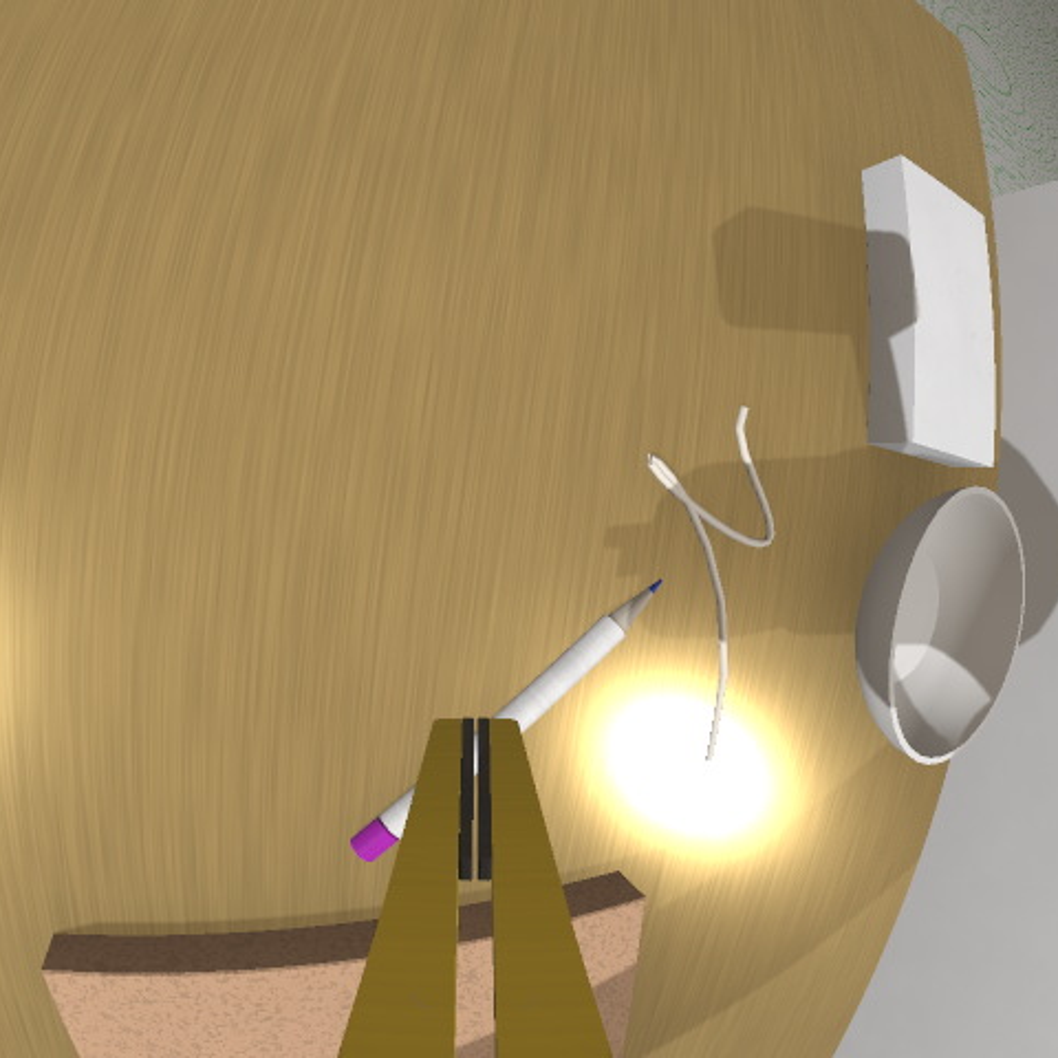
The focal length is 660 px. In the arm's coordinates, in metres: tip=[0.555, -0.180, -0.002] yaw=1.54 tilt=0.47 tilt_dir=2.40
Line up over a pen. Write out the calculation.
Pen: pixel (521, 708)
Where the gripper would land: (392, 632)
Error right in the picture ≈ 0.038 m
Error up in the picture ≈ -0.024 m
Picture right, in the arm's axes = (cos(yaw), sin(yaw)) = (cos(1.54), sin(1.54)) = (0.031, 1.000)
Picture up, in the arm's axes = (-sin(yaw), cos(yaw)) = (-1.000, 0.031)
Move = error right · picture right + error up · picture up = 0.038 · (0.031, 1.000) + (-0.024) · (-1.000, 0.031) = (0.025, 0.037) m
New position = tip + move = (0.555, -0.180) + (0.025, 0.037) = (0.580, -0.143) m
Distance to move = √(0.025² + 0.037²) = 0.045 m
Lined up before the move (within 0.02 m)? 0.045 ≥ 0.02, so no
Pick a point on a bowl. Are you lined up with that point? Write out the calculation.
Bowl: pixel (942, 622)
Where the gripper would land: (392, 632)
Error right in the picture ≈ 0.266 m
Error up in the picture ≈ -0.019 m
Picture right, in the arm's axes = (cos(yaw), sin(yaw)) = (cos(1.54), sin(1.54)) = (0.031, 1.000)
Picture up, in the arm's axes = (-sin(yaw), cos(yaw)) = (-1.000, 0.031)
Move = error right · picture right + error up · picture up = 0.266 · (0.031, 1.000) + (-0.019) · (-1.000, 0.031) = (0.027, 0.265) m
New position = tip + move = (0.555, -0.180) + (0.027, 0.265) = (0.582, 0.085) m
Distance to move = √(0.027² + 0.265²) = 0.266 m
Lined up (within 0.02 m)? 0.266 ≥ 0.02, so no
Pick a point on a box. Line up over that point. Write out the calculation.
Box: pixel (929, 318)
Where the gripper would land: (392, 632)
Error right in the picture ≈ 0.216 m
Error up in the picture ≈ 0.120 m
Picture right, in the arm's axes = (cos(yaw), sin(yaw)) = (cos(1.54), sin(1.54)) = (0.031, 1.000)
Picture up, in the arm's axes = (-sin(yaw), cos(yaw)) = (-1.000, 0.031)
Move = error right · picture right + error up · picture up = 0.216 · (0.031, 1.000) + 0.120 · (-1.000, 0.031) = (-0.113, 0.220) m
New position = tip + move = (0.555, -0.180) + (-0.113, 0.220) = (0.442, 0.040) m
Distance to move = √((-0.113)² + 0.220²) = 0.247 m
Lined up before the move (within 0.02 m)? 0.247 ≥ 0.02, so no
